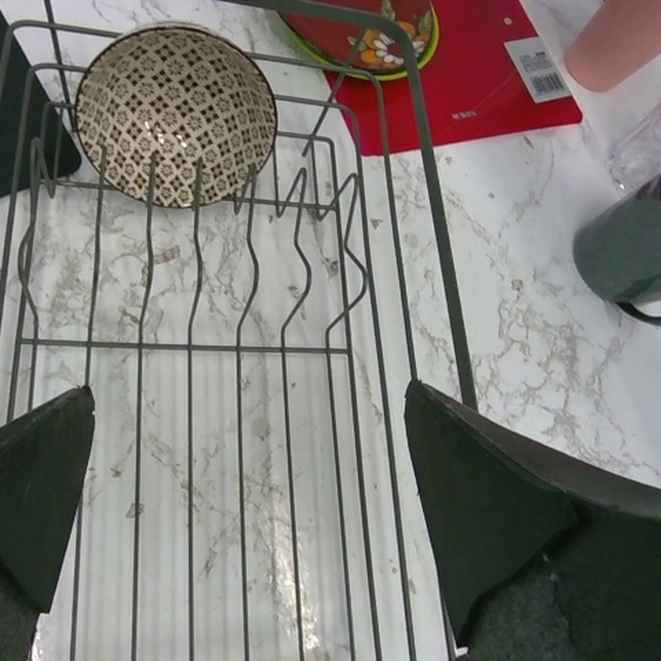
Which lateral direction in the image, right or left, should the bowl located at (171, 97) be shifted to align with the gripper?
(A) right
(B) left
Answer: A
Taking the bowl located at (171, 97) as the starting point, is the rack located at (241, 347) up or down in the frame?
(A) down
(B) up
Answer: A
